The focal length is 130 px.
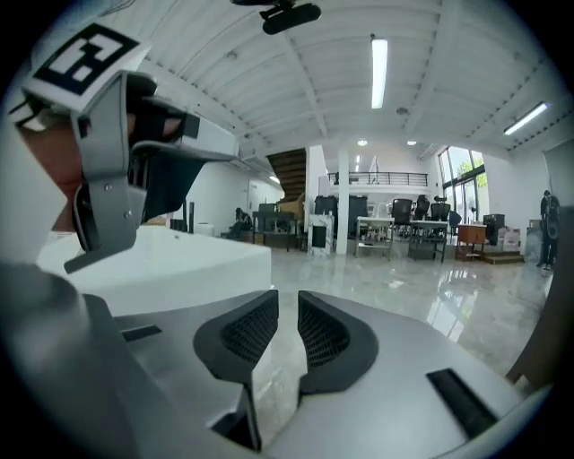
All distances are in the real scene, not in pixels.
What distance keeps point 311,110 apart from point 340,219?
7.991 feet

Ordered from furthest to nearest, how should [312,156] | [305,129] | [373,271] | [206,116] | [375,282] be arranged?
[312,156], [305,129], [206,116], [373,271], [375,282]

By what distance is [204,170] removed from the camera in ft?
12.008

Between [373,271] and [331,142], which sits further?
[331,142]

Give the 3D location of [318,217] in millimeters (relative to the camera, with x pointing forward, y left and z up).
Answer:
(2685, -635, 168)

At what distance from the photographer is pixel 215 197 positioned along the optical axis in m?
4.148

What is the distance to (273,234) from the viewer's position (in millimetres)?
3368

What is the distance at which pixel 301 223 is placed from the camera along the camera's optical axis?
148.92 inches

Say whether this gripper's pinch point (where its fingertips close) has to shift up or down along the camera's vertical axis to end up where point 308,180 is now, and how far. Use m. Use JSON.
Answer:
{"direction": "up", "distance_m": 1.262}

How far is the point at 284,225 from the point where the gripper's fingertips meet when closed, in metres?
3.559

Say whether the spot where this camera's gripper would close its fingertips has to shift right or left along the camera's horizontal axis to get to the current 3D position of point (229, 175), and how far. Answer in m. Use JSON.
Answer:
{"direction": "left", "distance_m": 2.088}

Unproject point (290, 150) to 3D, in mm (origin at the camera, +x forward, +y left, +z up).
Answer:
(3702, -86, 2228)

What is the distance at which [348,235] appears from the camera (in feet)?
10.026

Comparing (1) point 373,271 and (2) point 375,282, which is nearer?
(2) point 375,282

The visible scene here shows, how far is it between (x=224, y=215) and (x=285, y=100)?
3.845 m

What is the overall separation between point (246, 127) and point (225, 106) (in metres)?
0.754

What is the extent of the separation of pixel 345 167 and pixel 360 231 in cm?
154.0

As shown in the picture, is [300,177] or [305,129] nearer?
[305,129]

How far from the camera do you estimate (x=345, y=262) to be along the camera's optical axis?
2260 mm

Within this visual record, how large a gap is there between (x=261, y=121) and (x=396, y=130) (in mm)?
3265

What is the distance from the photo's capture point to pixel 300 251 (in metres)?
3.068

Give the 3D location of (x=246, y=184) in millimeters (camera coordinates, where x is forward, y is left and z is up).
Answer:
(5254, 1662, 1684)

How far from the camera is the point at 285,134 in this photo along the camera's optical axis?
10.649 feet

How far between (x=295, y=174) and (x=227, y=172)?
243.5cm

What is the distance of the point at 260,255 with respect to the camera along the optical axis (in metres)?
0.466

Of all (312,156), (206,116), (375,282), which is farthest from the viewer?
(312,156)

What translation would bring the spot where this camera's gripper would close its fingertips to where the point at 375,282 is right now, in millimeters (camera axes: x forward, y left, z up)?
(1288, -1063, -633)
